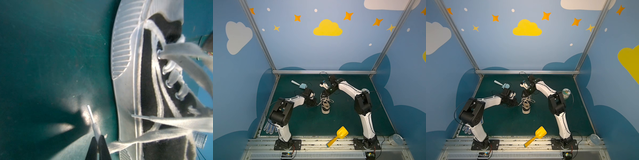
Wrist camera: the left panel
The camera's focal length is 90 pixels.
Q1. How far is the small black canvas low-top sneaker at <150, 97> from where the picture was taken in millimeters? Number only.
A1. 88

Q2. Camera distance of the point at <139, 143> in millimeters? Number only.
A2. 97

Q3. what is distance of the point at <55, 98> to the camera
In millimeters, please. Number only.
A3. 73

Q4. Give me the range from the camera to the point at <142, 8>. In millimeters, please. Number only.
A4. 80

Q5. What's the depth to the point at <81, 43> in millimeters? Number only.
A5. 82

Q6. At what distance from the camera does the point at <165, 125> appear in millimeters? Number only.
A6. 87

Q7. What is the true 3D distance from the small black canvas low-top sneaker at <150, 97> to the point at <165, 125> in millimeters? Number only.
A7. 28

